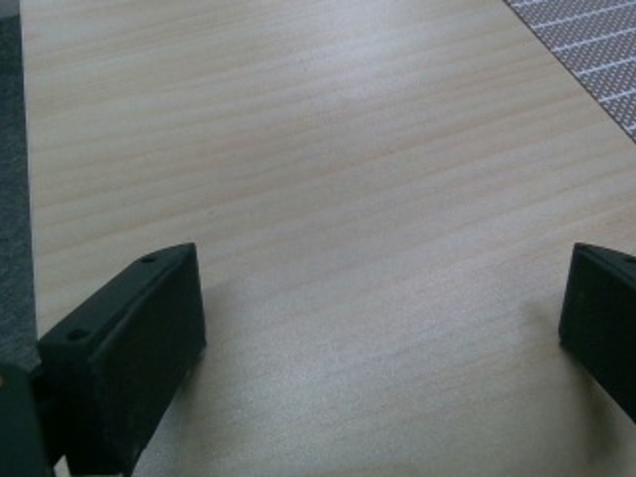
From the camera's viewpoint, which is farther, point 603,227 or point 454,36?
point 454,36

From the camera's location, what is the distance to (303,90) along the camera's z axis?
0.140 meters

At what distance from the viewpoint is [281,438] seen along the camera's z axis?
0.092 m

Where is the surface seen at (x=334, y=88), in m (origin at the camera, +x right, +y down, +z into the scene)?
(0.006, -0.049, 0.140)

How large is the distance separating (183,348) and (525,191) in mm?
97

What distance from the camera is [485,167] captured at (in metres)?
0.122

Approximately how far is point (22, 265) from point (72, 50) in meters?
0.837

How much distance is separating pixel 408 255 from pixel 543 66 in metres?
0.087

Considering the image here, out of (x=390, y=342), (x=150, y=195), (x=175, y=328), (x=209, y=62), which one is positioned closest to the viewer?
(x=175, y=328)

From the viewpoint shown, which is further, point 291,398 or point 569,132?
point 569,132

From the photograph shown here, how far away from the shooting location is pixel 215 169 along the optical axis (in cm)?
12.6

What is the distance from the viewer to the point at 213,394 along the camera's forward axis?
0.097 meters

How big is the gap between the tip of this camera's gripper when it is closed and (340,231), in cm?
1.3

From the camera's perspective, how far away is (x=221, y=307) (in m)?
0.106

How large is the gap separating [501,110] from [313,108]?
60 millimetres

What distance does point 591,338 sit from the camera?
0.079 m

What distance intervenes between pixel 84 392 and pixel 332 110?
0.342ft

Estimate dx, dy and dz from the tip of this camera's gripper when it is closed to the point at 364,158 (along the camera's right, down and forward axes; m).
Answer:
(-0.002, -0.031, 0.013)

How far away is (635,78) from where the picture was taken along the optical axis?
13.7 centimetres

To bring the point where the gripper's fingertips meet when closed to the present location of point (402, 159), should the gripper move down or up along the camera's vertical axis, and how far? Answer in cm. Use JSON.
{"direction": "up", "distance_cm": 3.0}

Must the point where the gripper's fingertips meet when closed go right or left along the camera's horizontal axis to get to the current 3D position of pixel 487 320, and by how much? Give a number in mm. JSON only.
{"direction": "right", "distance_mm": 25}

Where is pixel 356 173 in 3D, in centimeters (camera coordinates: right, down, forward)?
(1.1, -1.8, 12.3)

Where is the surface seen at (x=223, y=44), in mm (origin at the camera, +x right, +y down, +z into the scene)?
(-33, -68, 152)

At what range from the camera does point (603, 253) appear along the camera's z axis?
0.077 metres

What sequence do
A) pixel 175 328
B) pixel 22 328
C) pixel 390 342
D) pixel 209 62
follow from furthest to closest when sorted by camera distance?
pixel 22 328, pixel 209 62, pixel 390 342, pixel 175 328
